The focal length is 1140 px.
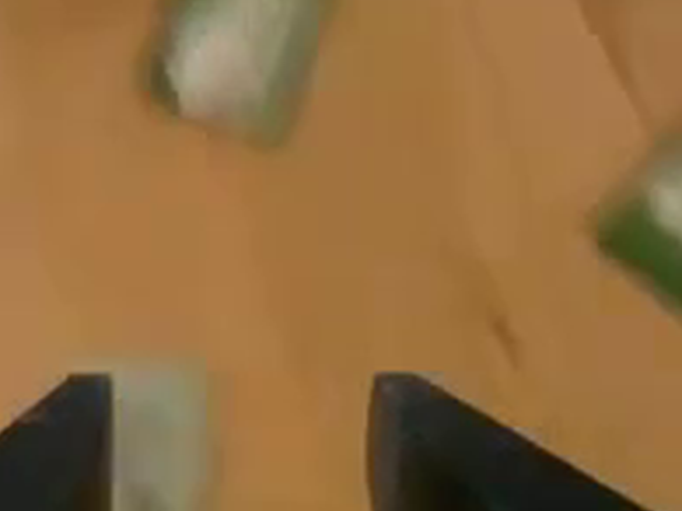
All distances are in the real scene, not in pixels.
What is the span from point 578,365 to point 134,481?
101mm

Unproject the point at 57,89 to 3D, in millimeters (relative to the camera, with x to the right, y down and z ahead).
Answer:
(-74, -43, 287)

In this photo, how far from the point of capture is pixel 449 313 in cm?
26.9

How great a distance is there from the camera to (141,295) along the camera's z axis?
26.7 cm

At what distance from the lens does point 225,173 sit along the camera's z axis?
0.28m

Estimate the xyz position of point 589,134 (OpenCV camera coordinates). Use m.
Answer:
(0.057, -0.029, 0.287)

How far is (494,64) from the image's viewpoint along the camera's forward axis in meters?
0.29

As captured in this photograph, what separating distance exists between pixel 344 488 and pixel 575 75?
0.384 ft

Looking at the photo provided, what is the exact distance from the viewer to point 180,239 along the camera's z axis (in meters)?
0.27

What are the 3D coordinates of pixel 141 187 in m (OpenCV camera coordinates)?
(-0.050, -0.017, 0.278)

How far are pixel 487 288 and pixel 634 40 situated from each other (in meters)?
0.08

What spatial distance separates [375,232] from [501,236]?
29 millimetres

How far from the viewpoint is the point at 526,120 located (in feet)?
0.94

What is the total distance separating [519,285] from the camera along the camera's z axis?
272 millimetres

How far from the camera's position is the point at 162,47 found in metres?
0.29

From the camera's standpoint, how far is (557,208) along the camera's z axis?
0.28m
